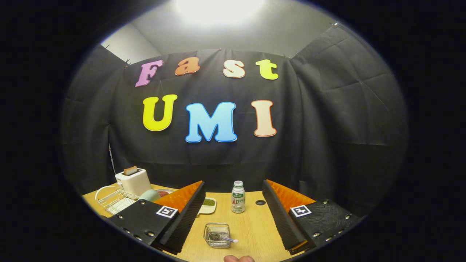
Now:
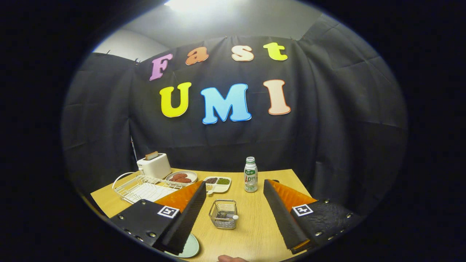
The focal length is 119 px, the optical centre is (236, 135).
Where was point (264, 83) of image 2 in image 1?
[252, 103]
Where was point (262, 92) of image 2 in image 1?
[249, 112]
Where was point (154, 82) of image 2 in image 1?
[139, 88]
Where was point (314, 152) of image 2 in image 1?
[298, 172]
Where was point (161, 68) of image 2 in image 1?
[149, 75]
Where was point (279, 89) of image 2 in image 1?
[266, 110]
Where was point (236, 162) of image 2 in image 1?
[220, 183]
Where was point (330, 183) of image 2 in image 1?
hidden
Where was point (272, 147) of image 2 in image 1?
[255, 169]
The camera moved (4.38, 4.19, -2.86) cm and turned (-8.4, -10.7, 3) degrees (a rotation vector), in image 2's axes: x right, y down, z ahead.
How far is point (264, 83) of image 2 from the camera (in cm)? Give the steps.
Same point in image 1: (252, 103)
Lens distortion: too large to triangulate
Depth ≈ 76.2 cm
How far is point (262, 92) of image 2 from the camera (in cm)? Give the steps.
Same point in image 1: (249, 112)
Lens distortion: too large to triangulate
Depth ≈ 77.5 cm
